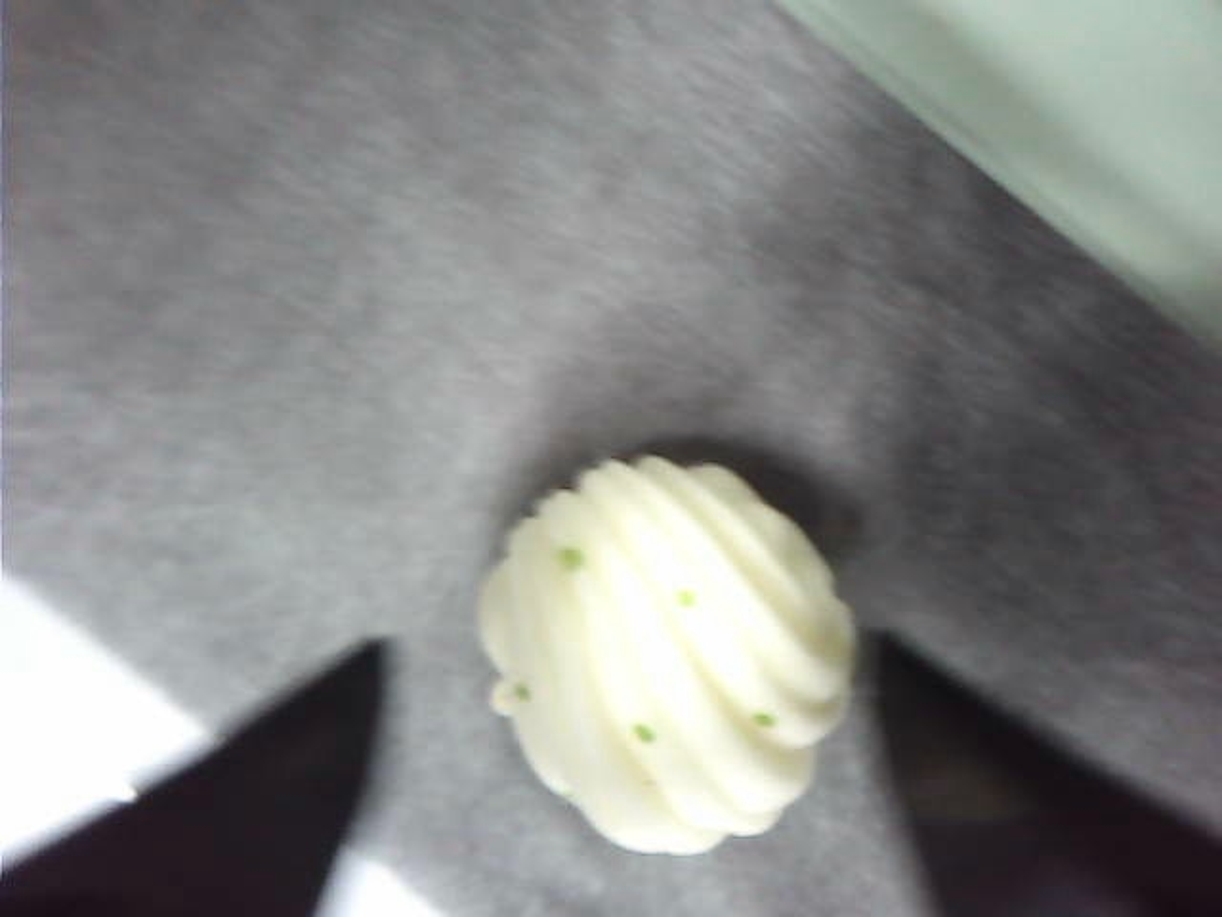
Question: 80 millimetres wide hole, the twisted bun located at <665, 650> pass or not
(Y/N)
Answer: Y

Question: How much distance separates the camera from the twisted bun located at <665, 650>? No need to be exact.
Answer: 113 millimetres

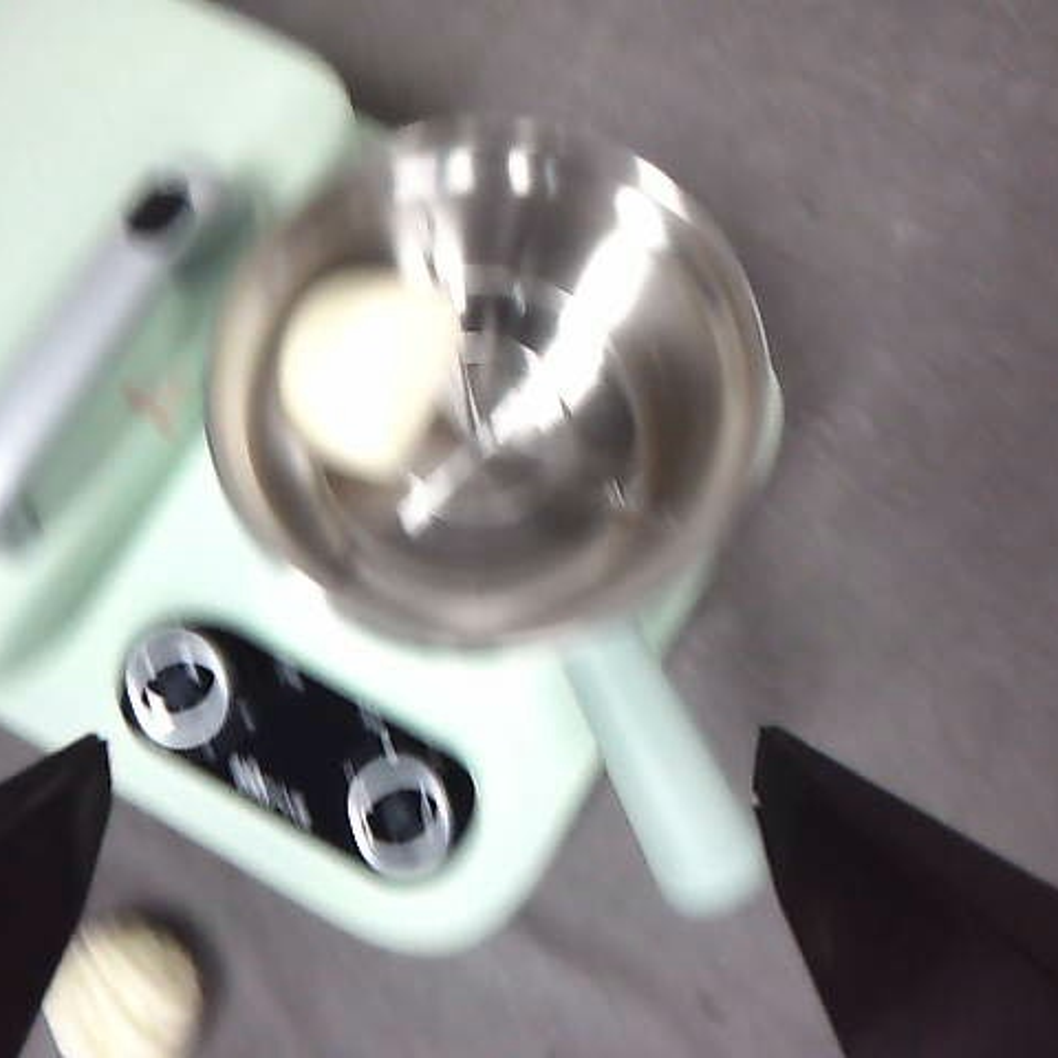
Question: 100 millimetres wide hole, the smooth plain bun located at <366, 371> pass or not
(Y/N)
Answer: Y

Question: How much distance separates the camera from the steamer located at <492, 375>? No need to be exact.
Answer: 312 millimetres

